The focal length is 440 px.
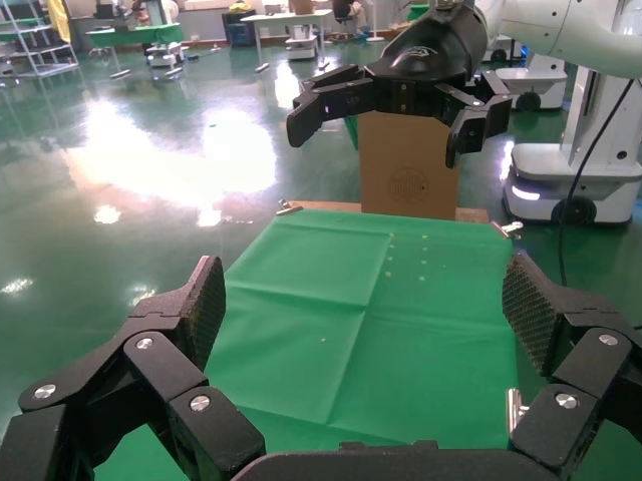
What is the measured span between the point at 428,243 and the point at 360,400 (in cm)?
49.1

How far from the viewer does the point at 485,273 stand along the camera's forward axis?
95.0 cm

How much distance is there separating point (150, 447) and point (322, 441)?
0.233 meters

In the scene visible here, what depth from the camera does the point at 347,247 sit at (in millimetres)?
1030

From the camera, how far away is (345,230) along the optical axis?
3.554 ft

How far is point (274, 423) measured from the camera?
2.071ft

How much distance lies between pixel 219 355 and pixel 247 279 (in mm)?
210

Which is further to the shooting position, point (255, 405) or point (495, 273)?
point (495, 273)

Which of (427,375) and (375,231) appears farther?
(375,231)

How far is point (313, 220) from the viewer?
112.0 cm

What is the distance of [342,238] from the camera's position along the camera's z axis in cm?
105.6

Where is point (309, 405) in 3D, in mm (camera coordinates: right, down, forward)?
(-17, 251, 660)

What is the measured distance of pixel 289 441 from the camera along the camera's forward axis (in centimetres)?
60.8

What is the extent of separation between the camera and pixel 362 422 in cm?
63.7

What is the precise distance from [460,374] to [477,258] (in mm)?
365

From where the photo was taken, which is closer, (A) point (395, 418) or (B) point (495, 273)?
(A) point (395, 418)

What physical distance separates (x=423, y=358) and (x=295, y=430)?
0.254m

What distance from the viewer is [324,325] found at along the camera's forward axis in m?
0.809

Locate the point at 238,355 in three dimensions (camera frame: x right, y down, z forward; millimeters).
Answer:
(-140, 195, 742)

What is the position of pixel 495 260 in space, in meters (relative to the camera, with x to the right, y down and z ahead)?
(0.400, 0.045, 0.989)

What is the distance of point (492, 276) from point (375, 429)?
0.474 metres
